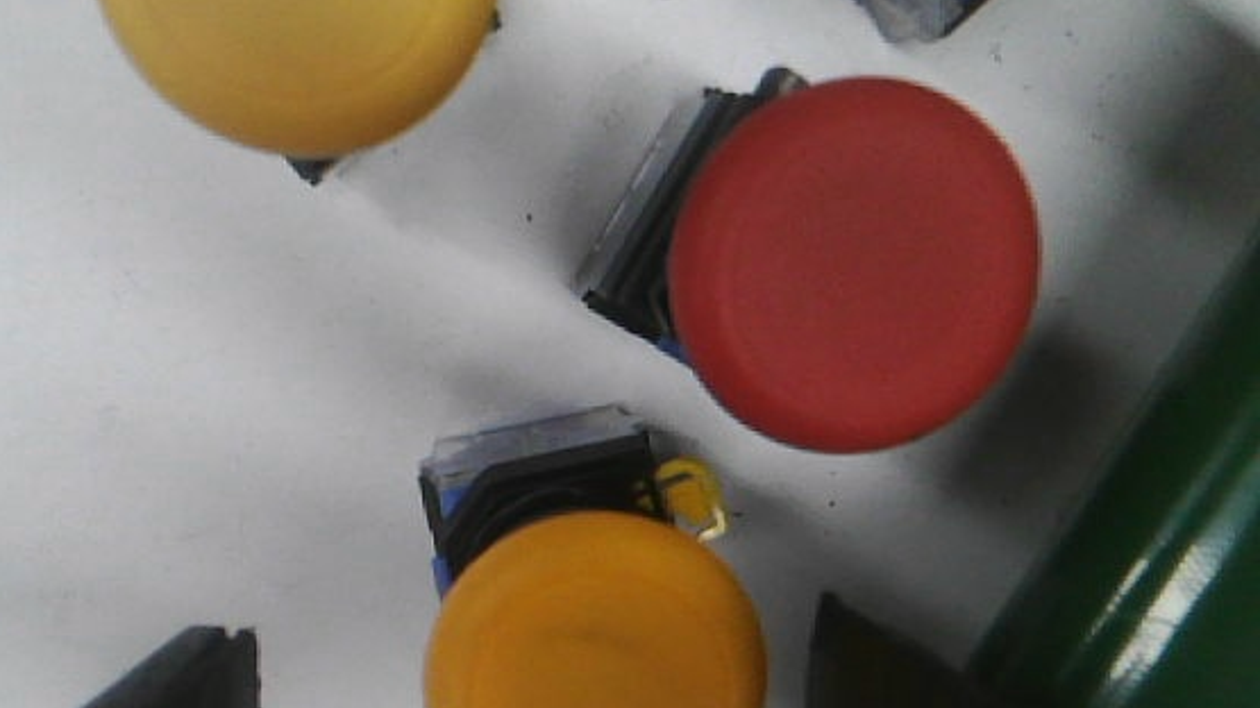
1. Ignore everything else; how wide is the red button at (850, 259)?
3.9 cm
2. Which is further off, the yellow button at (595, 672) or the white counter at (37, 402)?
the white counter
